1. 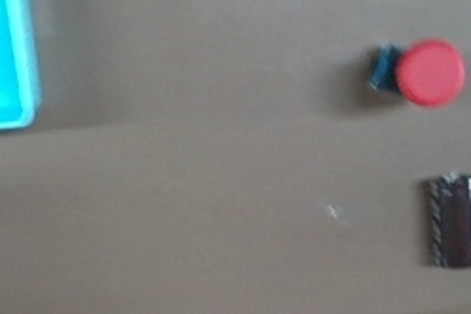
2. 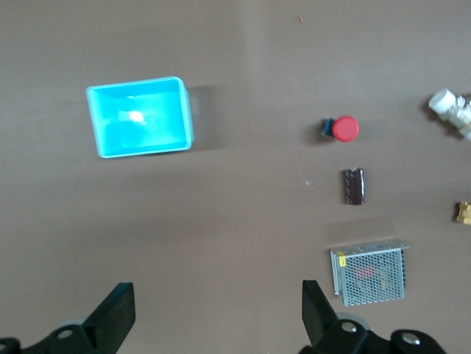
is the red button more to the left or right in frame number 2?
right
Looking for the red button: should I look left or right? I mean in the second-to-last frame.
right
